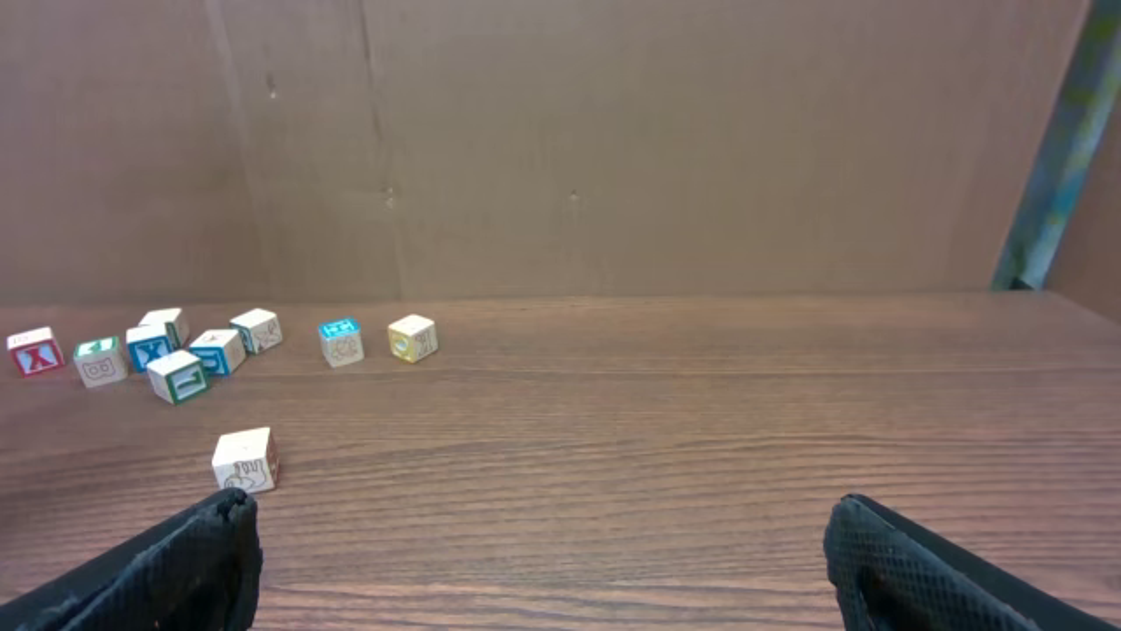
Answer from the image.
[request] What is the depth value of the pale wooden cube at pixel (414,344)?
[reply] 50.5 cm
[request] Tell me the width of the pale wooden cube at pixel (414,344) in the real world.
[reply] 4.2 cm
